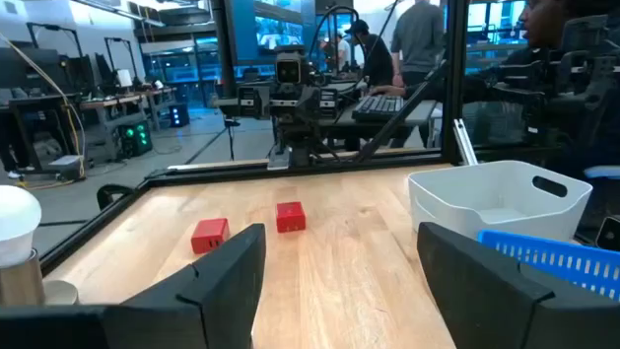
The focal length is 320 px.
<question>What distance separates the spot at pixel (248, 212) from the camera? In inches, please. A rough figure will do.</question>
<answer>The spot at pixel (248, 212) sits about 23in away.</answer>
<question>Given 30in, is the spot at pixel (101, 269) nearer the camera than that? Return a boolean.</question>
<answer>True</answer>
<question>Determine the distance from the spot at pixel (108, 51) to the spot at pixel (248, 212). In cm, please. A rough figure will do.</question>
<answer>About 531cm.</answer>
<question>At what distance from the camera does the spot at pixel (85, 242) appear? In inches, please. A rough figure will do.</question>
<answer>I'd estimate 21in.</answer>
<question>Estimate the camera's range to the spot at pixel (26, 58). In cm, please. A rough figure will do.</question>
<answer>I'd say 355cm.</answer>
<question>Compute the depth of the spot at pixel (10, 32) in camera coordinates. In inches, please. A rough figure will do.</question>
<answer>154in from the camera.</answer>
